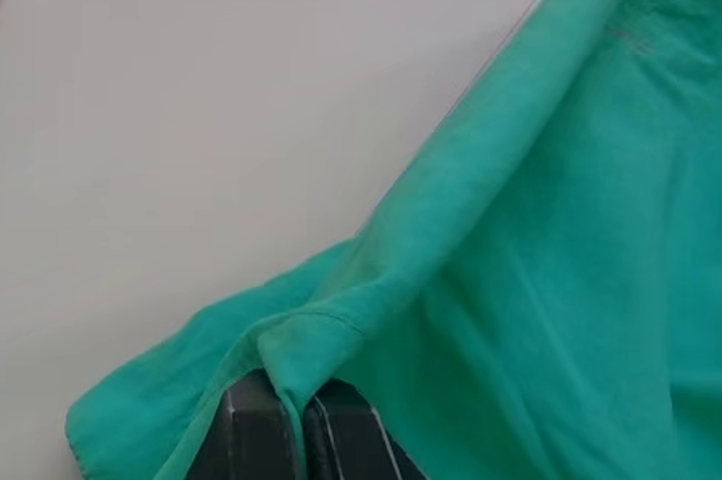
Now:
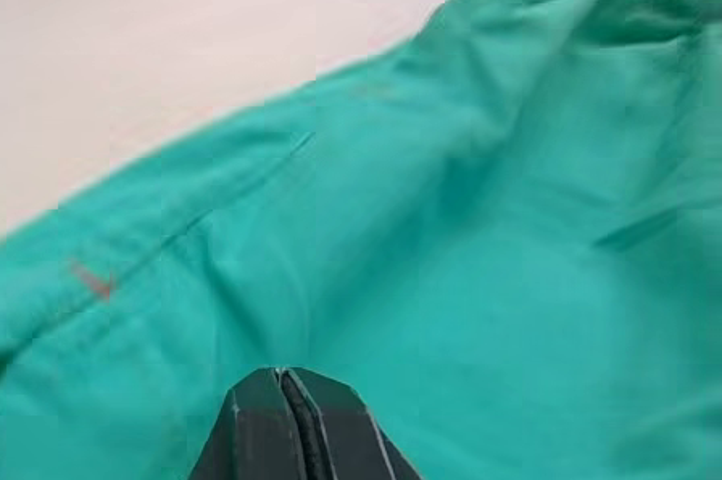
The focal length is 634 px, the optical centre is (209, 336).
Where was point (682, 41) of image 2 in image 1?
out of view
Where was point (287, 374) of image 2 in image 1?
moved
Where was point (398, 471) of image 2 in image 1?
on the gripper
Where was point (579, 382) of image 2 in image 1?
out of view
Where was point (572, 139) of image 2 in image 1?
out of view
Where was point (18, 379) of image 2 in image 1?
moved
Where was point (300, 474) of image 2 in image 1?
on the gripper
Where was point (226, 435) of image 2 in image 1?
on the gripper
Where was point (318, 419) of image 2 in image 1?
on the gripper
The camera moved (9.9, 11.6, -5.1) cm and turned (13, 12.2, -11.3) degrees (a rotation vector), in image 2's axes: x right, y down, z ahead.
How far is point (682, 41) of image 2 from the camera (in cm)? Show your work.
Match in image 1: out of view, so can't triangulate
Depth by eye: about 24.3 cm
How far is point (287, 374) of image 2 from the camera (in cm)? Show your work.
Match in image 1: it moved, so can't triangulate
Depth by eye: about 8.4 cm
